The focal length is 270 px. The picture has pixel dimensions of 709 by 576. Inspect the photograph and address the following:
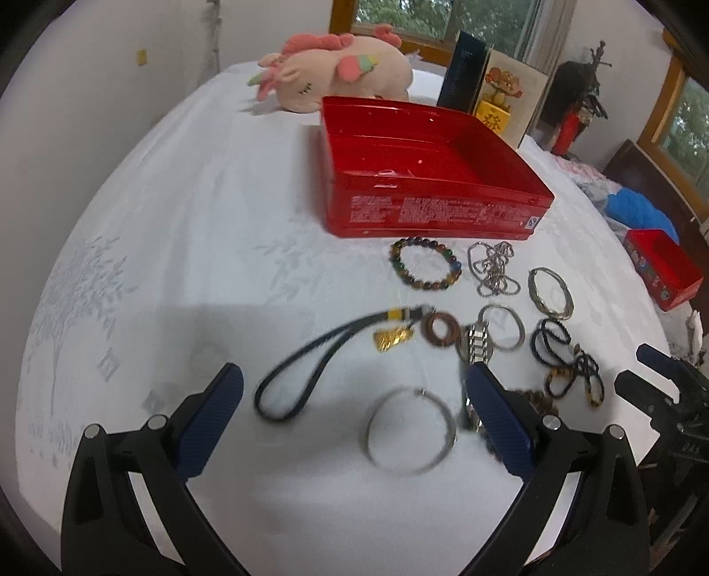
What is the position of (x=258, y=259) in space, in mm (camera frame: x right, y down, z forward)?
(-84, -28, 224)

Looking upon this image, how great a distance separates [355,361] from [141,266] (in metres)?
0.225

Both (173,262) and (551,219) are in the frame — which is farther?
(551,219)

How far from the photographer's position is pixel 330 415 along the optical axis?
6.39 inches

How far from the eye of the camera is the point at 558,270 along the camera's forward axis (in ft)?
0.870

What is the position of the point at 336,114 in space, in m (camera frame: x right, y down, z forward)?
(-0.028, -0.258, 0.337)

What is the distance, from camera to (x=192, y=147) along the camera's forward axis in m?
0.332

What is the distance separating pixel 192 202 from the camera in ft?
0.853

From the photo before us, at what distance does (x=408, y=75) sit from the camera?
406 millimetres

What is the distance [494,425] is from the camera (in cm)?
7.9

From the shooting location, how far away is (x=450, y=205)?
8.95 inches

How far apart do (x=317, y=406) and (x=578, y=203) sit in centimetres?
58.7

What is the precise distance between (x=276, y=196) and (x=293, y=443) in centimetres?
23.6

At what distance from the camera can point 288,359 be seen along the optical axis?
0.587 feet

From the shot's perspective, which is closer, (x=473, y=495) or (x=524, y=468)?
(x=524, y=468)

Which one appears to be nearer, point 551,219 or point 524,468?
point 524,468

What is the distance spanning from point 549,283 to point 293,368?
10.92 inches

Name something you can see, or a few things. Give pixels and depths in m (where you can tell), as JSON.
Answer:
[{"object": "gold charm", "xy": [391, 339], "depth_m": 0.196}, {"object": "open red box", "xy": [443, 155], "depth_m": 0.372}, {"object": "silver chain", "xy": [493, 266]}, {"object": "pink plush toy", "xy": [341, 71], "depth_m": 0.340}, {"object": "watch", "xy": [477, 344], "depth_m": 0.193}, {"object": "coloured bead bracelet", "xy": [426, 262]}]
